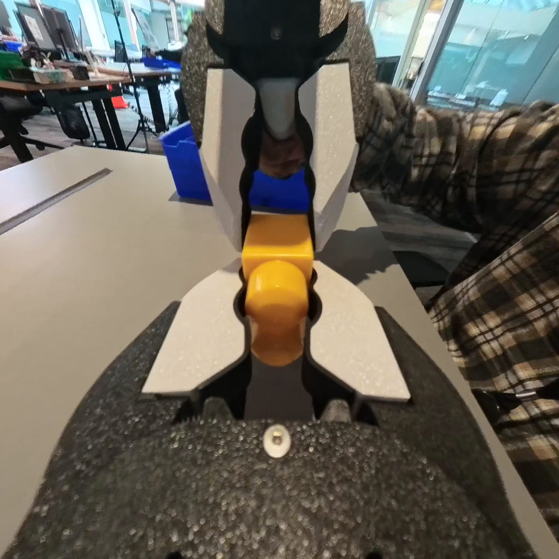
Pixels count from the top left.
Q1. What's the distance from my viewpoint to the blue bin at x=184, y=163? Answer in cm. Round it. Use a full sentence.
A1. Relative to the camera, the blue bin at x=184, y=163 sits at a depth of 42 cm.

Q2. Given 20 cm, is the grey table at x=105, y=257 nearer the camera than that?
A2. No.

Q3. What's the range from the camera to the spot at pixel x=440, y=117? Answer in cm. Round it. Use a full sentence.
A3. The distance from the camera to the spot at pixel x=440, y=117 is 30 cm.

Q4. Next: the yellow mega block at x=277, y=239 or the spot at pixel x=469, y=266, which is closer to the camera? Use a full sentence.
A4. Of the yellow mega block at x=277, y=239 and the spot at pixel x=469, y=266, the one in front from the camera's view is the yellow mega block at x=277, y=239.

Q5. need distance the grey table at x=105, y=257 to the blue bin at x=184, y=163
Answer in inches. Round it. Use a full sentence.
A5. The real-world distance between the grey table at x=105, y=257 and the blue bin at x=184, y=163 is approximately 8 in.

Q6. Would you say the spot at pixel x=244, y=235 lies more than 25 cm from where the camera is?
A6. No.

